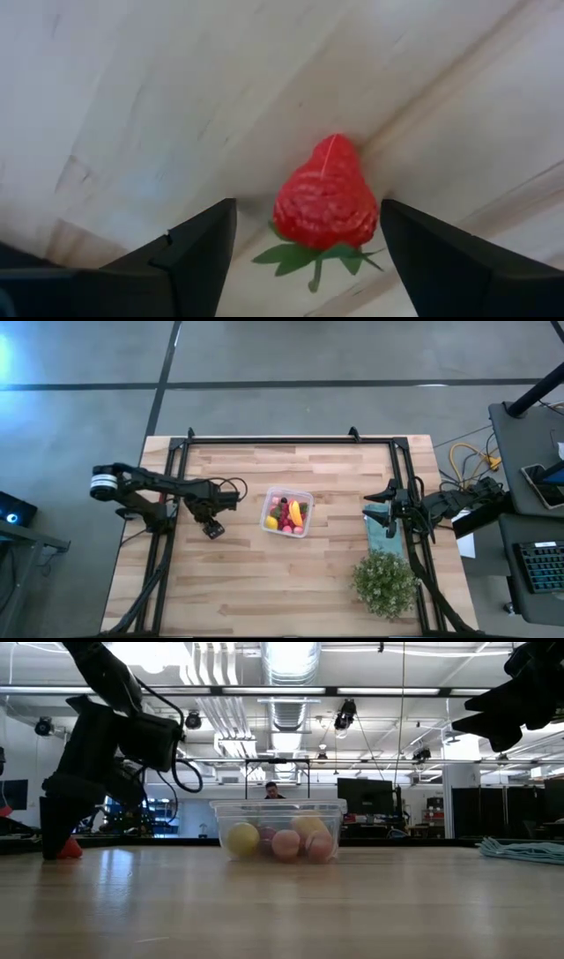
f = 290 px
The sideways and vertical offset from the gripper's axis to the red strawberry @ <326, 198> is 0 cm right and 2 cm up.
